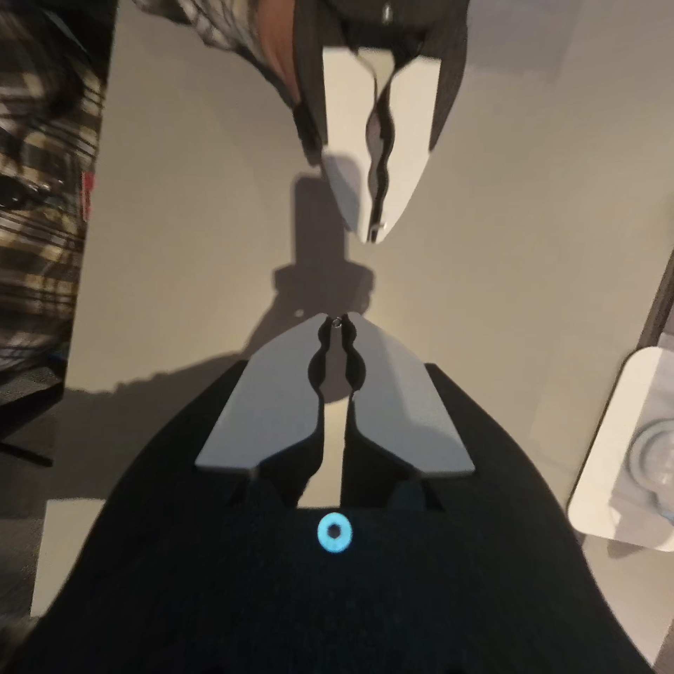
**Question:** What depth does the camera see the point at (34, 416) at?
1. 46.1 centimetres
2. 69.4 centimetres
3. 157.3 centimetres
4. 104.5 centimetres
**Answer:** 1. 46.1 centimetres

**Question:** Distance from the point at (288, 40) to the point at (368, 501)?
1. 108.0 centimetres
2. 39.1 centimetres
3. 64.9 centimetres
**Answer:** 2. 39.1 centimetres

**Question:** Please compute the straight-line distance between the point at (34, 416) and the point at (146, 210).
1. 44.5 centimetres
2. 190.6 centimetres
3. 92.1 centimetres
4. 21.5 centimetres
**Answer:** 1. 44.5 centimetres

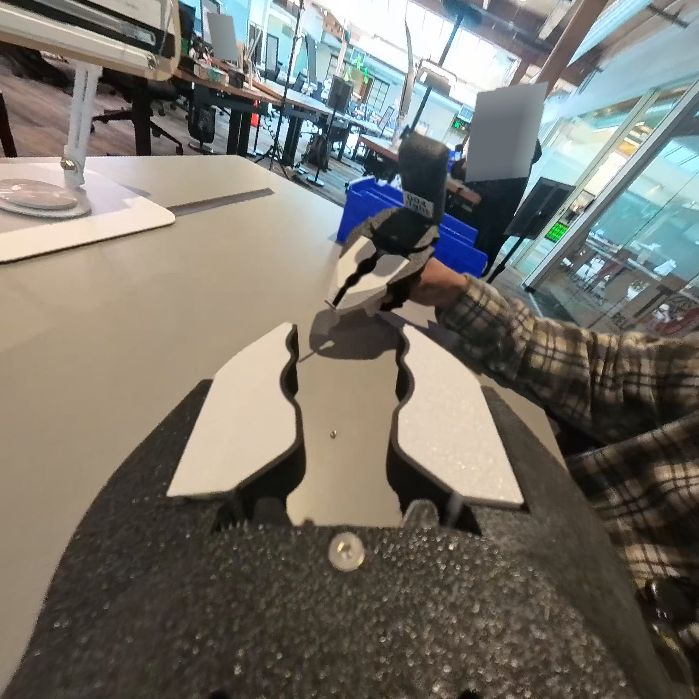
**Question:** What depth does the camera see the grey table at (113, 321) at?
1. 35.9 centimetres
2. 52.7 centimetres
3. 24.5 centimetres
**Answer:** 3. 24.5 centimetres

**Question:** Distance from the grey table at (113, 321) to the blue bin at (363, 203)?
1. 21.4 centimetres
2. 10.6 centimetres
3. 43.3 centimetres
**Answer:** 3. 43.3 centimetres

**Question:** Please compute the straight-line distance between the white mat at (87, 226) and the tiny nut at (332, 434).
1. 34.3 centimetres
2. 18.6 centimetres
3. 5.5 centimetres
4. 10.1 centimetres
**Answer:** 1. 34.3 centimetres

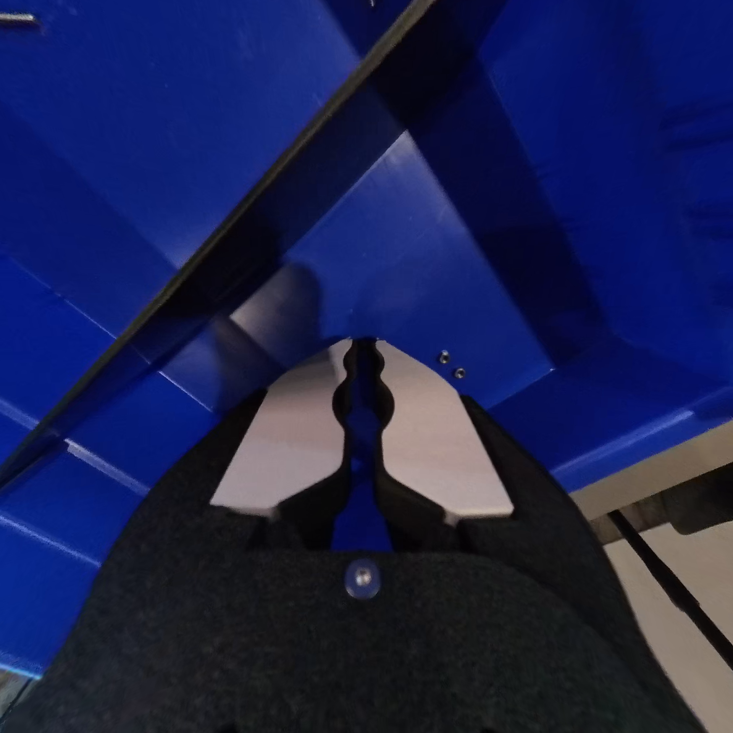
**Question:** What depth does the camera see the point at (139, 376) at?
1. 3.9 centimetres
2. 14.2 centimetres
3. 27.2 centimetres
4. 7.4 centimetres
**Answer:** 2. 14.2 centimetres

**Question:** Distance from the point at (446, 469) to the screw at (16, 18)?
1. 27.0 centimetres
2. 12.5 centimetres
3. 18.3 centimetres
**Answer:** 3. 18.3 centimetres

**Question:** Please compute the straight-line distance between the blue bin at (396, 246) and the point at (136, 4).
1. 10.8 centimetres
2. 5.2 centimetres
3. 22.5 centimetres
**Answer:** 1. 10.8 centimetres

